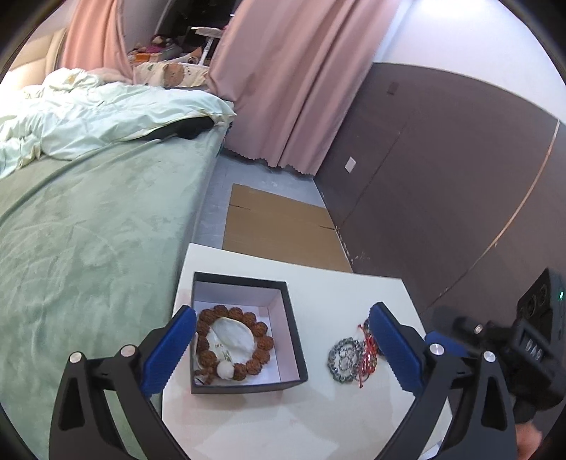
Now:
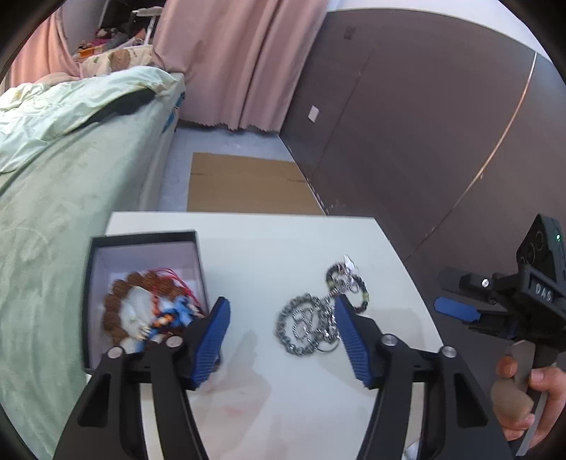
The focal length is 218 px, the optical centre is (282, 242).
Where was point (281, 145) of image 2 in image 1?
[314, 190]
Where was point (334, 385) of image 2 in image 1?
[363, 406]
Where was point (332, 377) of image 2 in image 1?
[363, 400]
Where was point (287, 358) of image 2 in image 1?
[333, 383]
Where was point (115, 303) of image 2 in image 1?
[205, 329]
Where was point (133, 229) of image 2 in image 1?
[212, 263]
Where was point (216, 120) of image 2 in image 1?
[257, 155]
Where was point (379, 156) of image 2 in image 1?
[407, 216]
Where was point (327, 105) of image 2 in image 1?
[364, 159]
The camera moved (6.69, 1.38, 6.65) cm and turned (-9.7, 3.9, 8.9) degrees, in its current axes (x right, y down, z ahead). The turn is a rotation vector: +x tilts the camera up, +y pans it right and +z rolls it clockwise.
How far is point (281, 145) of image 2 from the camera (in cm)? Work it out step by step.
In image 1: (314, 190)
Lens distortion: too large to triangulate
Depth by eye ≈ 156.5 cm
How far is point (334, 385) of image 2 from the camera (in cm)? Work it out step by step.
In image 1: (363, 406)
Lens distortion: too large to triangulate
Depth by eye ≈ 18.2 cm
